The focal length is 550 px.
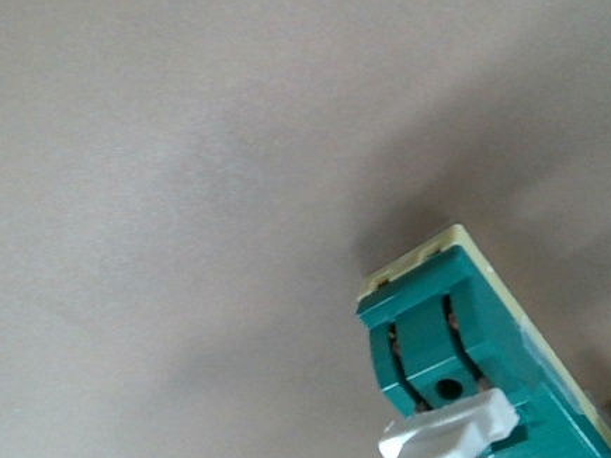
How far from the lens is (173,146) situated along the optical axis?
8.14 inches

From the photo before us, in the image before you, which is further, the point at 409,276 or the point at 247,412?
the point at 247,412

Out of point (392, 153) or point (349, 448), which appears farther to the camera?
point (349, 448)

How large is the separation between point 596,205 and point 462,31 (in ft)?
0.235

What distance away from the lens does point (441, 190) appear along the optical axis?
0.612 ft

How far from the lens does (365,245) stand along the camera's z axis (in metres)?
0.203

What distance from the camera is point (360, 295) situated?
0.197 metres

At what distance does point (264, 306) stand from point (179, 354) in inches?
2.12

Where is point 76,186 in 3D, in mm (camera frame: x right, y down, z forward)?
(-91, -17, 225)

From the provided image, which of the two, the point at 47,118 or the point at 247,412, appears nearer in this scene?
the point at 47,118

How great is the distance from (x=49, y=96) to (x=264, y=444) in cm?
17.9

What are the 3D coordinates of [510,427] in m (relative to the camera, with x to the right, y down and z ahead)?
(0.058, 0.057, 0.147)

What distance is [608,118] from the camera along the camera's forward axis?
163mm

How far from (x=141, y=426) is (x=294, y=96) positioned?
19.1 cm

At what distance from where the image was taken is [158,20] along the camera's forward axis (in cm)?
18.9

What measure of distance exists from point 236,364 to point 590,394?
149mm

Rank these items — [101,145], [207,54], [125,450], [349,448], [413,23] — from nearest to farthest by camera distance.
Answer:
[413,23], [207,54], [101,145], [349,448], [125,450]

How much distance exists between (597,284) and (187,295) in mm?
162

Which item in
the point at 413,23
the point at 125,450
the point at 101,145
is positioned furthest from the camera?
the point at 125,450

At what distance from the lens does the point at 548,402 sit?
174 millimetres

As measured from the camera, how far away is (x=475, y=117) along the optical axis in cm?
17.4

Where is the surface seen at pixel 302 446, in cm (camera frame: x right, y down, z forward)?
(-0.1, 10.5, 25.5)

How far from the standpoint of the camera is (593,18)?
6.08 inches
